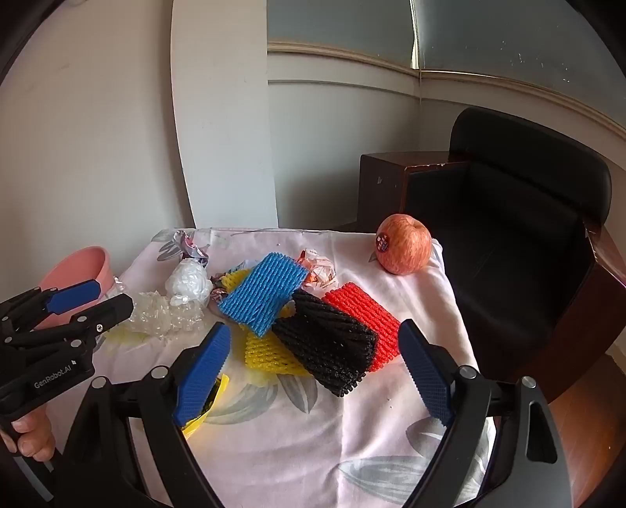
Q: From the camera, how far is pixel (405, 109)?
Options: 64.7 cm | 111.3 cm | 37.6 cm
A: 111.3 cm
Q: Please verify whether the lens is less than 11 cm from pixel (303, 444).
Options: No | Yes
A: No
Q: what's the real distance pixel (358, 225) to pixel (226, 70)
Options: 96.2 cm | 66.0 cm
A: 66.0 cm
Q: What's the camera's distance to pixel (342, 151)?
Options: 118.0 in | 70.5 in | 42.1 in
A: 42.1 in
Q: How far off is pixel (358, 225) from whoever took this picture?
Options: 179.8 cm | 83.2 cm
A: 83.2 cm
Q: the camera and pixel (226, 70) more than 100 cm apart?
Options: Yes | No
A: No
